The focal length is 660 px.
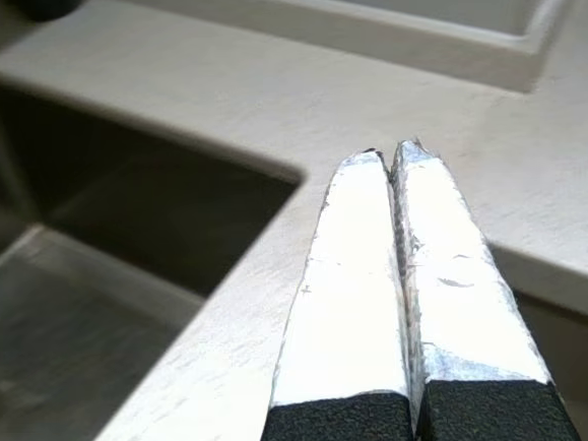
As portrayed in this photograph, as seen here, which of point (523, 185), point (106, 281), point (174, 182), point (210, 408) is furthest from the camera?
point (106, 281)

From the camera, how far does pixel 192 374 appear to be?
384mm

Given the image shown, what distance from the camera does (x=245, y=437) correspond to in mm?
350

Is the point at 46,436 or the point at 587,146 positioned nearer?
the point at 587,146

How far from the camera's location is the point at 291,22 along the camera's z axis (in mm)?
621

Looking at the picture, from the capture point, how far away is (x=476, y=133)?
1.681 feet

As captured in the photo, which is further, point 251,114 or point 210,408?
point 251,114

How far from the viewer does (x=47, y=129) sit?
0.64 metres

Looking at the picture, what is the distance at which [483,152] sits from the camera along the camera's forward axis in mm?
496

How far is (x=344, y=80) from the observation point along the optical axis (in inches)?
22.78

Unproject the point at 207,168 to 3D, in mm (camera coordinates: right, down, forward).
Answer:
(-71, -45, 556)

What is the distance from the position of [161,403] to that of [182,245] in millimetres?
287

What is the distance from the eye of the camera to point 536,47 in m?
0.53

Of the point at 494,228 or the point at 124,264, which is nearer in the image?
the point at 494,228

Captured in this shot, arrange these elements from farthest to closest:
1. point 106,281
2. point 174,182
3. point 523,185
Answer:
point 106,281 > point 174,182 > point 523,185

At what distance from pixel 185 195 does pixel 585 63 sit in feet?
1.22

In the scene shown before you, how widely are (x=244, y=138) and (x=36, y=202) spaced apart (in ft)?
1.06

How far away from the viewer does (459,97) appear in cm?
54.8

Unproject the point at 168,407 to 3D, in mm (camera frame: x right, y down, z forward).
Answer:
(-69, 103, 370)

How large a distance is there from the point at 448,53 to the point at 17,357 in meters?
0.50

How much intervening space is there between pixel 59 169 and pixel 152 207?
0.12 meters

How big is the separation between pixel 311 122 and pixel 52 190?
1.052 feet

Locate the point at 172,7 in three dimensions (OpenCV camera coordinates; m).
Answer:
(-0.125, -0.220, 0.682)
